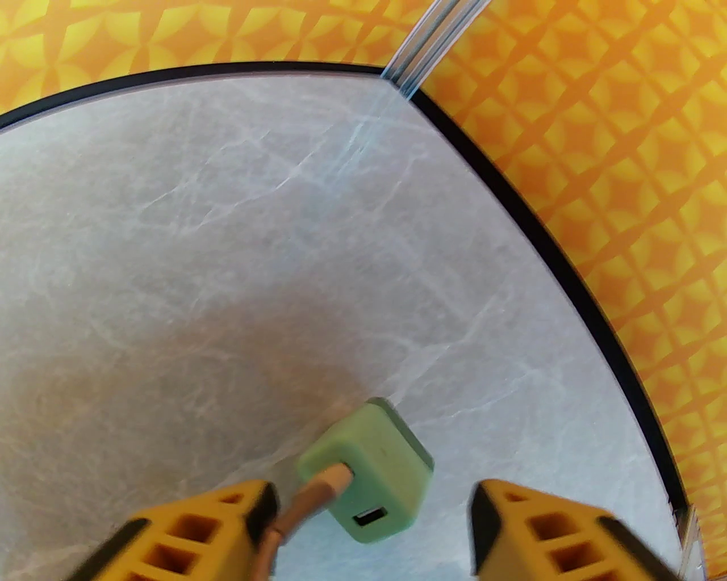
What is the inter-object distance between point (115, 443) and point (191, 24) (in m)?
0.27

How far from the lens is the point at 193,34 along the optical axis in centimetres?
20.6

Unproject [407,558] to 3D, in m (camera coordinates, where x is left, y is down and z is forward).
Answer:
(-0.020, 0.114, 0.140)

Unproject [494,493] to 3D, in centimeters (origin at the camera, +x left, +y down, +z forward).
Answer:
(-3.1, 4.4, 7.6)

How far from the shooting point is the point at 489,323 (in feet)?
0.78

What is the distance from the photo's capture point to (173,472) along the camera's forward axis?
116 mm

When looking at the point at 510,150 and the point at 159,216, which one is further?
the point at 510,150

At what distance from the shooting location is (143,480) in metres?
0.11

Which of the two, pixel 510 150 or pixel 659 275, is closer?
pixel 659 275

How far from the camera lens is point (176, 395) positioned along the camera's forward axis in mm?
131

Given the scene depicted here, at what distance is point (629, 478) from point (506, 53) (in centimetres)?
44.8

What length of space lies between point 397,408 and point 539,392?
0.388 ft

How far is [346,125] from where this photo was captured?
26.9cm

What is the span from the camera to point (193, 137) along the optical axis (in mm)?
194

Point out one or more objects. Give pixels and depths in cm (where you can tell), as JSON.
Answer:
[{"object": "tabletop", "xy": [227, 256], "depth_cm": 17.0}, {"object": "green plug", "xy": [375, 471], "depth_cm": 10.7}, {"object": "tan cable", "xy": [318, 494]}]

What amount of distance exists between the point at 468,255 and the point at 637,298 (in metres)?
0.24

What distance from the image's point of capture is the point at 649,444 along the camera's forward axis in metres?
0.33

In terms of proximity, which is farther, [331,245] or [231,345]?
[331,245]
